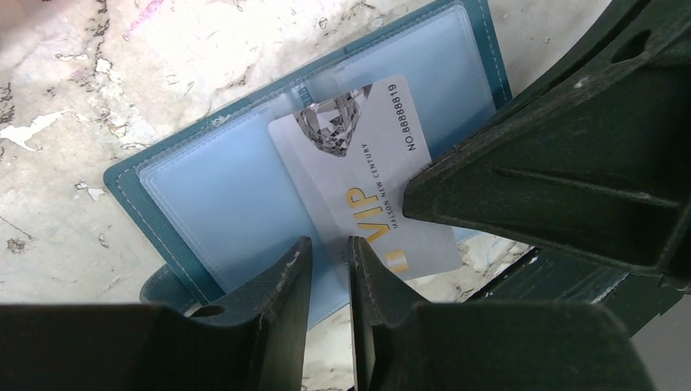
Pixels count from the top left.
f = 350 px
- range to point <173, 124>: 13 cm
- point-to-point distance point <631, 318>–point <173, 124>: 32 cm
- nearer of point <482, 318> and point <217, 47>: point <482, 318>
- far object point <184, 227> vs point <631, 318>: point <631, 318>
